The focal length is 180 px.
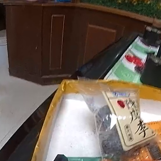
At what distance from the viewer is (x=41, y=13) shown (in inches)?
51.35

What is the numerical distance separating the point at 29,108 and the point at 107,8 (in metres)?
0.967

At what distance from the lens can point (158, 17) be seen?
116.1cm

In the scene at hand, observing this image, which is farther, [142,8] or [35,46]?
[35,46]

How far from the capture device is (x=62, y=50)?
152.9cm

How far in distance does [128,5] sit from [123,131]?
4.116ft

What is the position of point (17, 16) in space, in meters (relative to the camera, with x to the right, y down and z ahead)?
(-0.556, -0.556, 1.397)

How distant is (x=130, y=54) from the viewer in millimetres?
458

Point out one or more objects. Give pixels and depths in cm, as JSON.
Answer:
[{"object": "black pot", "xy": [156, 72], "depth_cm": 30.9}, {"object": "yellow-walled box", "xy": [46, 135], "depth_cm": 17.3}, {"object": "cream label", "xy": [131, 124], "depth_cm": 15.4}]

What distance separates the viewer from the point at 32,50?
1.502m

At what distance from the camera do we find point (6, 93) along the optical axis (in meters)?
1.509

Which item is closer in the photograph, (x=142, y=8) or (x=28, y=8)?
(x=142, y=8)

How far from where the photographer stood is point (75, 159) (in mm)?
159

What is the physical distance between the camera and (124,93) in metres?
0.182

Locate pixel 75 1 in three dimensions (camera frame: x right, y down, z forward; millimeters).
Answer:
(-64, -631, 1315)

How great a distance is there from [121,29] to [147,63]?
1017mm

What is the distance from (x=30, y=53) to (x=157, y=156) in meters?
1.502

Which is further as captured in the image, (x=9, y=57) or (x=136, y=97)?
(x=9, y=57)
